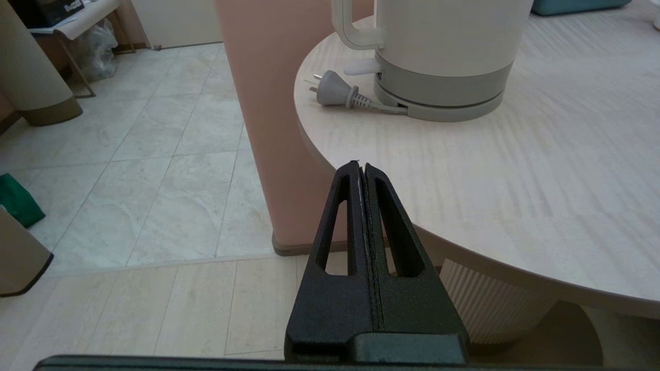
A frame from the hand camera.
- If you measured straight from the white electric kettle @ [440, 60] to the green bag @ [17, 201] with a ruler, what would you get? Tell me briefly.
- Approximately 156.3 cm.
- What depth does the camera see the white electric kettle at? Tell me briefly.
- 30.2 cm or so.
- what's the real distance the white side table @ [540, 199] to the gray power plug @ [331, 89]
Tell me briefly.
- They're about 21.5 cm apart.
